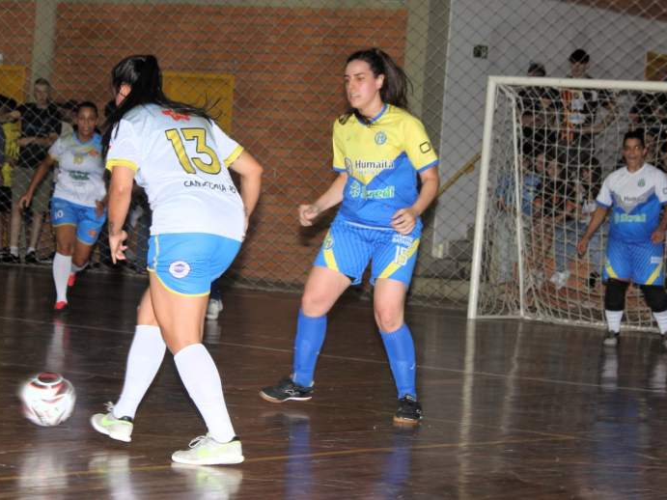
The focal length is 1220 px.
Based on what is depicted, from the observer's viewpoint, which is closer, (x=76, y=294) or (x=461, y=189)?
(x=76, y=294)

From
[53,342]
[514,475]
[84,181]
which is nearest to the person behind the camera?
[514,475]

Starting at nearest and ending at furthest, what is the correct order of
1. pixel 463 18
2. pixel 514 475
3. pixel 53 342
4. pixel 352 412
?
pixel 514 475, pixel 352 412, pixel 53 342, pixel 463 18

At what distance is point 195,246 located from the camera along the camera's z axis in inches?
195

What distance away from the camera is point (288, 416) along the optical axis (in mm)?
6360

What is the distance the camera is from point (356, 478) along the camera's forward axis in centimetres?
498

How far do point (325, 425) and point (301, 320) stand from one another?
81 cm

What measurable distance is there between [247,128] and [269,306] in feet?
13.6

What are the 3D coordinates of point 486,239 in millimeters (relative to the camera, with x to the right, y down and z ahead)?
(1665, -111, 13375)

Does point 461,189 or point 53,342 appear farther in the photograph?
point 461,189

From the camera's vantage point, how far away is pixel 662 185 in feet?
36.6

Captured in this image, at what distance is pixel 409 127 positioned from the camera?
6.48 meters

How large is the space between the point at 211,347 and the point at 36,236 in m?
7.63

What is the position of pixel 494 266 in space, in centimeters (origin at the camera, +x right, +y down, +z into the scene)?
(177, 19, 1347)

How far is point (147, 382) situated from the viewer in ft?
17.8

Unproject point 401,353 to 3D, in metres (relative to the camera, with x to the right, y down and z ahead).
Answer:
(0.36, 0.56, 6.56)

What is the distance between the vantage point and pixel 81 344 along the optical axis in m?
8.74

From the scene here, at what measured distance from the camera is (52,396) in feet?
17.8

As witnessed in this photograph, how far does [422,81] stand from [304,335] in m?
8.61

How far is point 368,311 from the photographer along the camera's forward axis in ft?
42.1

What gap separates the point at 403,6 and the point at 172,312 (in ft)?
35.0

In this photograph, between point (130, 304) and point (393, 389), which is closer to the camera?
point (393, 389)

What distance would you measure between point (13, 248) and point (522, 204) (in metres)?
6.74
